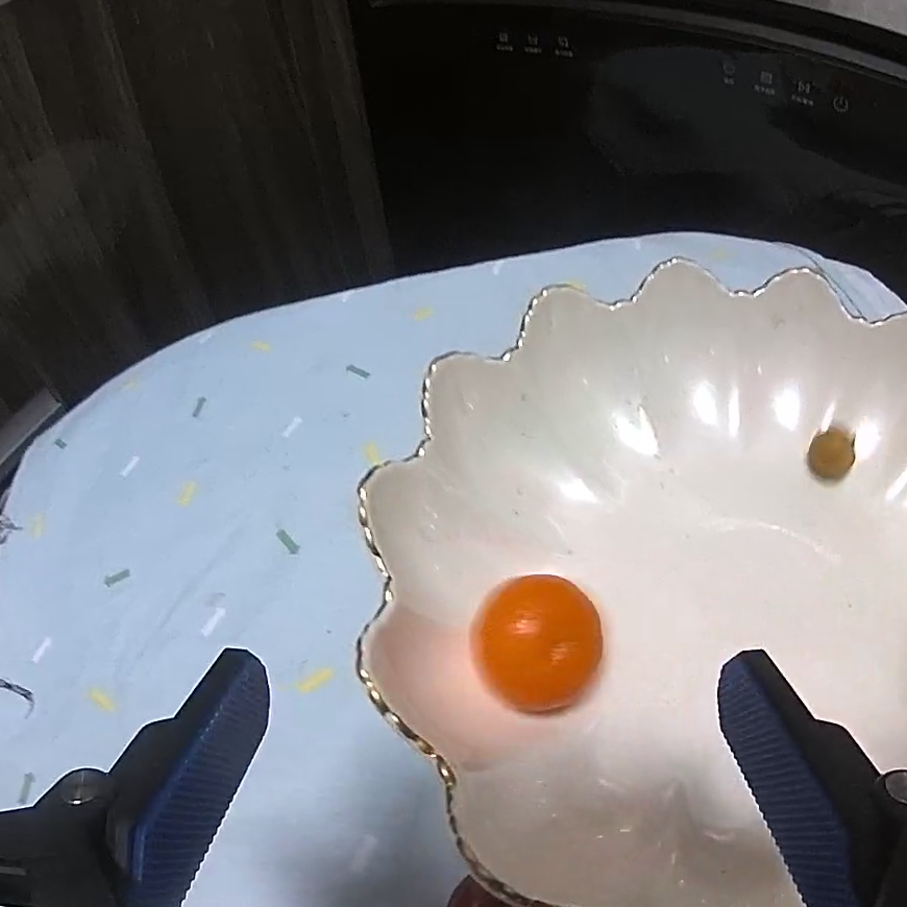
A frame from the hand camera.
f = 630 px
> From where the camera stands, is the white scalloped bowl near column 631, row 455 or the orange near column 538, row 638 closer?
the orange
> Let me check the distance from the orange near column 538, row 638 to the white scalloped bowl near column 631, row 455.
11.4cm
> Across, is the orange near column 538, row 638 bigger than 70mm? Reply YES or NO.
NO
